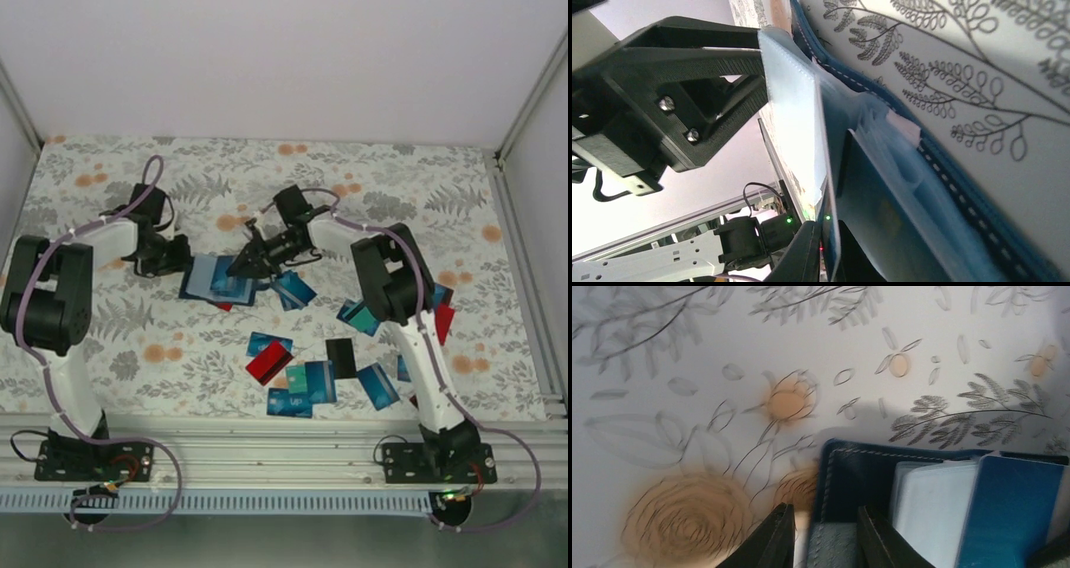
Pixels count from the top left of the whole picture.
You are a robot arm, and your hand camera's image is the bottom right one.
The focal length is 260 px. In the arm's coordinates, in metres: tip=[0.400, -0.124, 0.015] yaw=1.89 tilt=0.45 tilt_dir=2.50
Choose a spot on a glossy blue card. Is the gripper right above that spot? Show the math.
Glossy blue card: at (1012, 515)
Going straight down, the gripper lands at: (823, 513)
Offset right in the image ≈ 0.083 m
Offset up in the image ≈ -0.011 m
Image right, in the arm's axes = (cos(yaw), sin(yaw)) = (cos(1.89), sin(1.89)) = (-0.314, 0.949)
Image up, in the arm's axes = (-sin(yaw), cos(yaw)) = (-0.949, -0.314)
Move = offset right × image right + offset up × image up = 0.083 × (-0.314, 0.949) + (-0.011) × (-0.949, -0.314) = (-0.016, 0.082) m
Target = tip + move = (0.400, -0.124) + (-0.016, 0.082) = (0.384, -0.042) m
Length of the move = √((-0.016)² + 0.082²) = 0.084 m
Lined up (within 0.02 m)? 0.084 ≥ 0.02, so no
